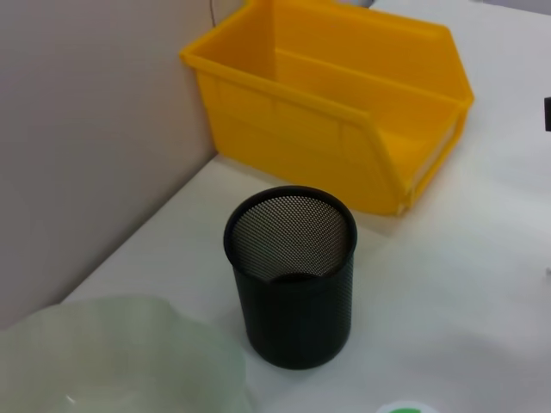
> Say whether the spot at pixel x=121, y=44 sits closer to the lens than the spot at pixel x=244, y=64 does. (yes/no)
yes
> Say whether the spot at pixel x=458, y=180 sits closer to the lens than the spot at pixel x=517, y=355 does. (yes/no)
no
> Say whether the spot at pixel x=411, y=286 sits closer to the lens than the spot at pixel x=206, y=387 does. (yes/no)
no
